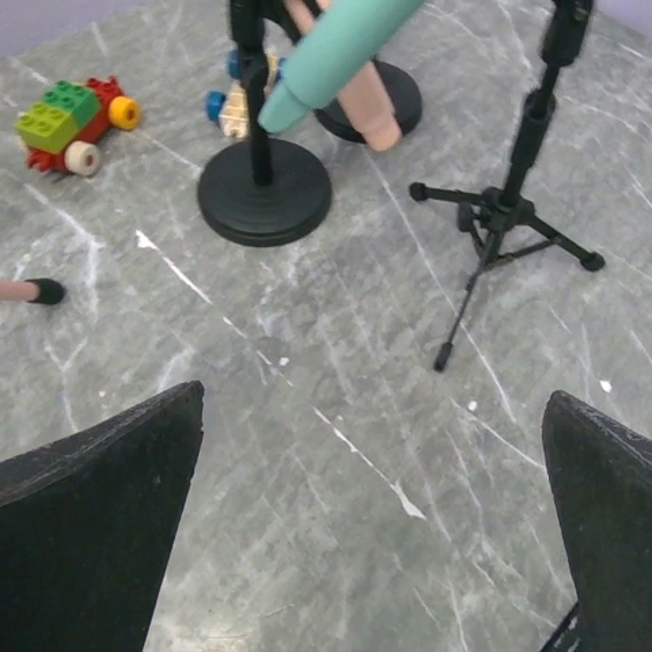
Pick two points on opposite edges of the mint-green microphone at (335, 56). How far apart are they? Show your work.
True span: about 2.8 cm
Edge pixels: (310, 32), (354, 74)
Span in pixels = sqrt((354 - 310)^2 + (74 - 32)^2) = 61 px
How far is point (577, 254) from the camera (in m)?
0.480
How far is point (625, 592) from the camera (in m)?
0.095
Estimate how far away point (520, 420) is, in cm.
42.7
